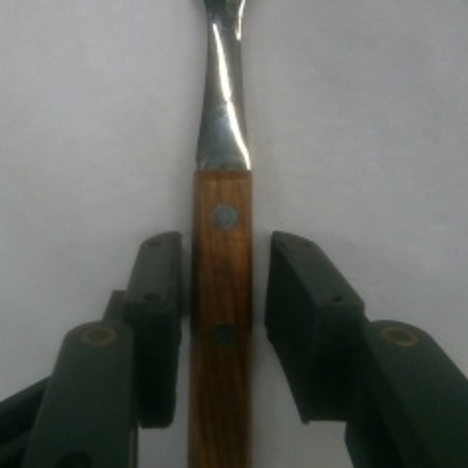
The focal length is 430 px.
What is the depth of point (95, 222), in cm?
11.1
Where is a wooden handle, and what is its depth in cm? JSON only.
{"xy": [220, 289], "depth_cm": 8.4}
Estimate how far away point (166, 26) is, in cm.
10.7
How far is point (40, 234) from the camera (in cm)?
11.2
